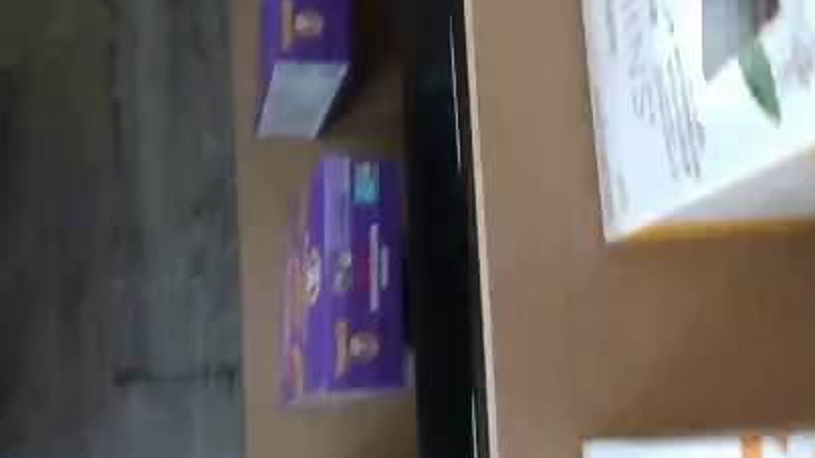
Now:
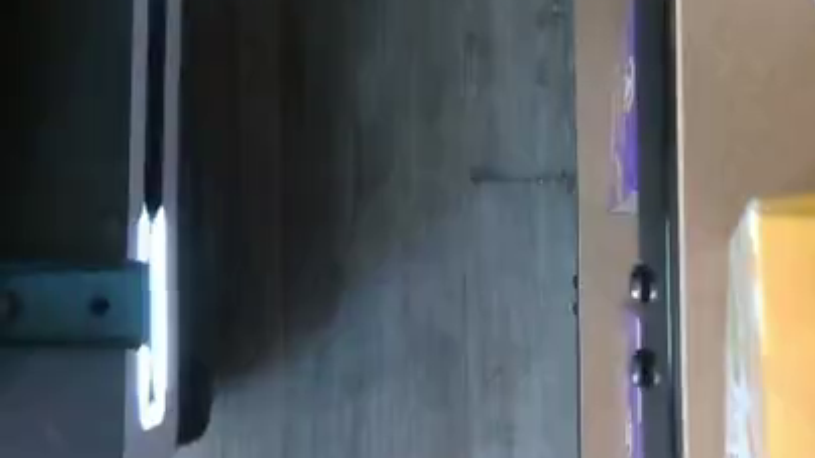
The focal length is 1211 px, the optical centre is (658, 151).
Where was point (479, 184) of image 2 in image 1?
[126, 386]
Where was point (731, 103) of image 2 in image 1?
[539, 329]
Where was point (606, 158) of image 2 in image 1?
[275, 350]
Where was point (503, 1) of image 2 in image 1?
[154, 189]
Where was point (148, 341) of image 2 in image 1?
out of view
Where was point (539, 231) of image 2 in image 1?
[197, 432]
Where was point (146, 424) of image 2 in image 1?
out of view
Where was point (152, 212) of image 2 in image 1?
out of view
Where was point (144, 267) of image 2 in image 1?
out of view
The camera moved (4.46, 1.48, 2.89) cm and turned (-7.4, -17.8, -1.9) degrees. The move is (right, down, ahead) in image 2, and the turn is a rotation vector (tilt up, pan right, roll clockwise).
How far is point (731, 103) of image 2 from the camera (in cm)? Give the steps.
Same point in image 1: (539, 329)
Lens distortion: small
Corrected for the turn = (539, 329) rotated by (7.4, 17.8, 1.9) degrees = (916, 174)
Parallax in x = 916 - 731 = 185 px
Pixels from centre = 916 - 658 = 258 px
Depth = (focal length * move right - pixels from centre * move ahead) / parallax = (1211 * 4.46 - 258 * 2.89) / 185 = (5401.06 - 745.62) / 185 = 4655.44 / 185 = 25.2 cm
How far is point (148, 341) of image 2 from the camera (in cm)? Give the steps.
Same point in image 1: out of view, so can't triangulate
Depth ~ 59.1 cm
